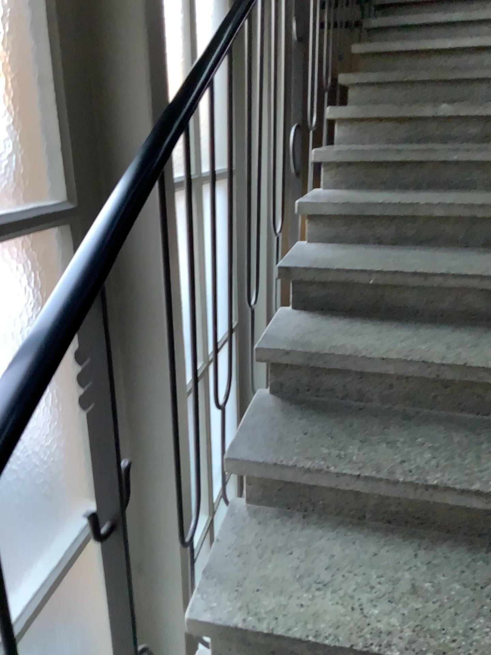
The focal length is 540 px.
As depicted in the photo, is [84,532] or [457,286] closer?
[84,532]

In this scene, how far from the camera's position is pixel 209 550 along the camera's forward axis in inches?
49.3

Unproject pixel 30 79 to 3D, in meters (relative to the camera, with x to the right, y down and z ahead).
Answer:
(-0.48, -0.54, 1.21)

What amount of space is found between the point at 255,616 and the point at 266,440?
1.37 ft

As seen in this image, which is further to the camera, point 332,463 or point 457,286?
point 457,286

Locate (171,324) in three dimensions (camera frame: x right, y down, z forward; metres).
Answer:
(-0.21, 0.01, 1.52)

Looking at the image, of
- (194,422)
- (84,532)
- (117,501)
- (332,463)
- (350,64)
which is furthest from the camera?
(350,64)

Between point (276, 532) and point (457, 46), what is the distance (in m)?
2.70

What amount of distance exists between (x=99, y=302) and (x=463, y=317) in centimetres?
135

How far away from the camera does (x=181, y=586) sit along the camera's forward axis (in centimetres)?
181

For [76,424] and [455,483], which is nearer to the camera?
[455,483]

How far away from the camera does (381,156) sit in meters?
2.19

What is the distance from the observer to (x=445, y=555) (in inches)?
47.0

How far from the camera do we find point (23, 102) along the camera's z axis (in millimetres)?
1217

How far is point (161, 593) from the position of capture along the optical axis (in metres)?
1.82

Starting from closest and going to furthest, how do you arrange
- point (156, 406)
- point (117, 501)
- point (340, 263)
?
1. point (117, 501)
2. point (156, 406)
3. point (340, 263)

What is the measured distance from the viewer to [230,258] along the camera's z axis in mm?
1434

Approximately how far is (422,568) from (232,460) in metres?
0.49

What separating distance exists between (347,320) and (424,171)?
837mm

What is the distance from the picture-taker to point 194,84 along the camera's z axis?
37.5 inches

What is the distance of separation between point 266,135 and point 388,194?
23.6 inches

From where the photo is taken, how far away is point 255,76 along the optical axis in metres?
1.43

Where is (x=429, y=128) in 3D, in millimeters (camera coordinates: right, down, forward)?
(819, -851, 2381)
